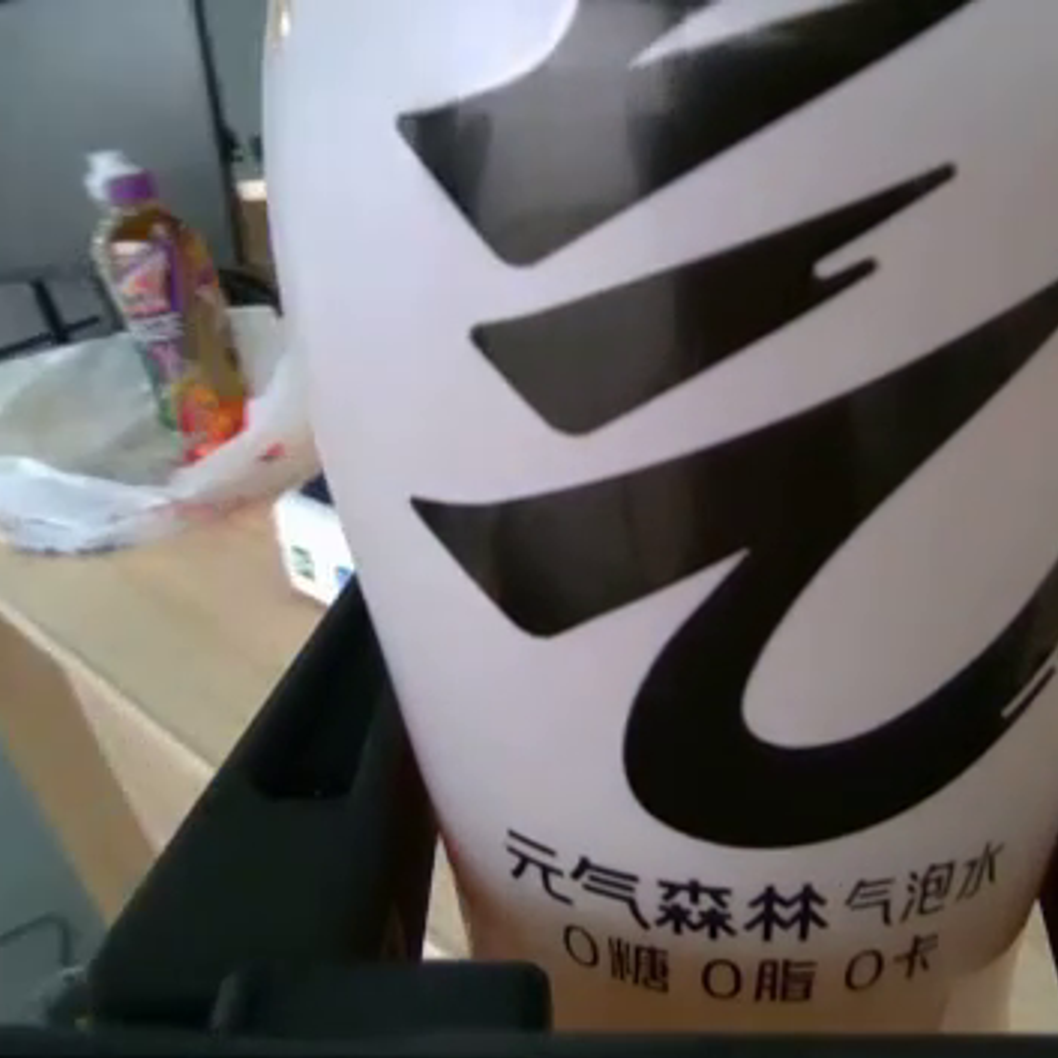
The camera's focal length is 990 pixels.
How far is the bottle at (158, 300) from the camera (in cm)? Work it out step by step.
Physical size ~ 6.8 cm
Edge pixels: (123, 315), (214, 277)
Apparent size = sqrt((214 - 123)**2 + (315 - 277)**2) = 99 px
Depth = focal length * physical size / apparent size = 990 * 6.8 / 99 = 68.0 cm
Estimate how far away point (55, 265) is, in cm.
120.3
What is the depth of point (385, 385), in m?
0.061
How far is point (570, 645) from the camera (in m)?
0.065
